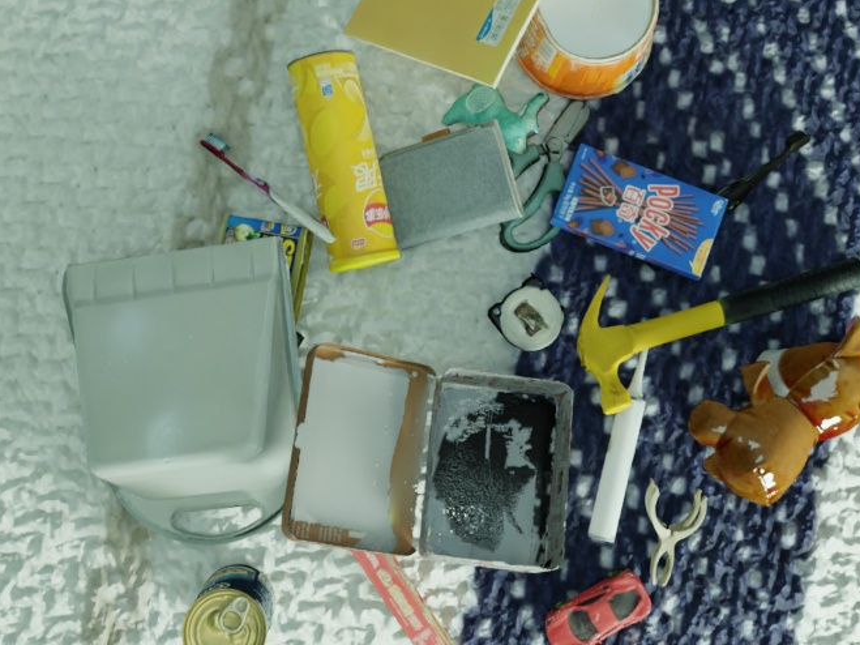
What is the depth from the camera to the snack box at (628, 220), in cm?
118.5
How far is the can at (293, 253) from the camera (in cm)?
117.7
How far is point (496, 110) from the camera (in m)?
1.195
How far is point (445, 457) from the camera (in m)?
1.059
